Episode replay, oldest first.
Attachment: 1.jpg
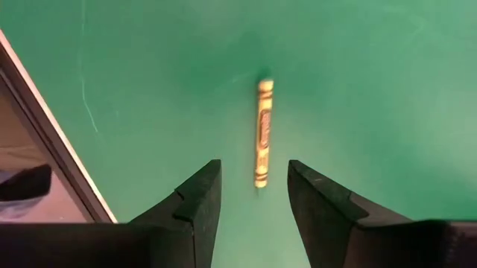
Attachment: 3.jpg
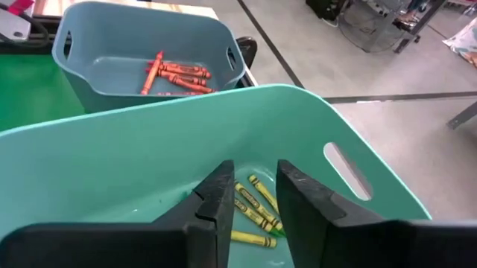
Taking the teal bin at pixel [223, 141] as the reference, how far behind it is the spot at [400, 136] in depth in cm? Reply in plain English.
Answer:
Seen from the camera, the spot at [400, 136] lies further off than the teal bin at pixel [223, 141] by about 165.0 cm.
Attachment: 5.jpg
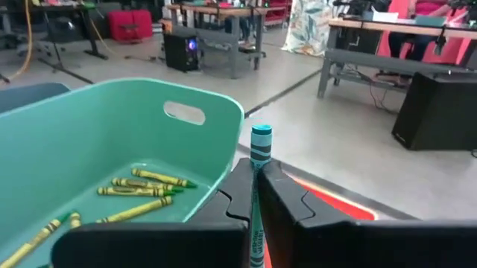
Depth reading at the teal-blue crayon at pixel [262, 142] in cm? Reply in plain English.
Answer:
In this image, the depth of the teal-blue crayon at pixel [262, 142] is roughly 9.9 cm.
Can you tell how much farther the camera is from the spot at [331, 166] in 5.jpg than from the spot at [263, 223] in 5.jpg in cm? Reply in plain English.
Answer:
Subtracting the depth of the spot at [263, 223] in 5.jpg from that of the spot at [331, 166] in 5.jpg gives 160.2 cm.
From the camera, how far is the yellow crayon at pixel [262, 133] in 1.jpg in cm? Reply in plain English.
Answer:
The yellow crayon at pixel [262, 133] in 1.jpg has a depth from the camera of 16.8 cm.
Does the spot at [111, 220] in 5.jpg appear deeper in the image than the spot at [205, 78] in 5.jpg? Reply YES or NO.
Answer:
NO
